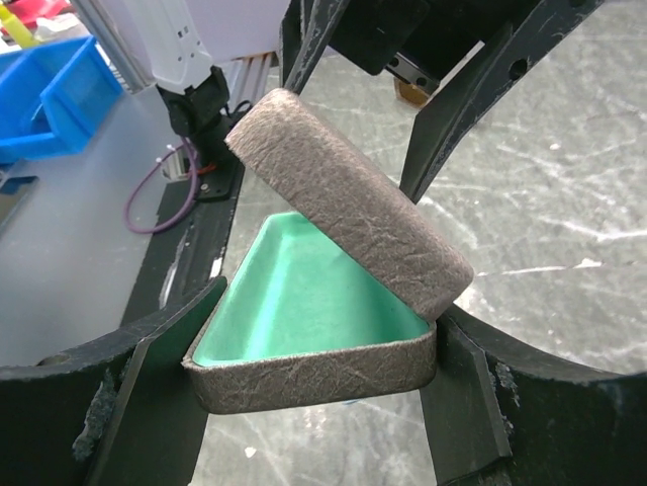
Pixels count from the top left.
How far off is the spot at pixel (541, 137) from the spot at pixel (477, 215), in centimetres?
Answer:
15.7 cm
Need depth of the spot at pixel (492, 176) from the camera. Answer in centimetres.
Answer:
50.0 cm
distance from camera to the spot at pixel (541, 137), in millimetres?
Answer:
521 mm
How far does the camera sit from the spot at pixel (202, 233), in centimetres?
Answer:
55.0 cm
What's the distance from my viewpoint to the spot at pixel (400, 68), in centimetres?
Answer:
21.1 cm
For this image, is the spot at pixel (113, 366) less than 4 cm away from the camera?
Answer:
no
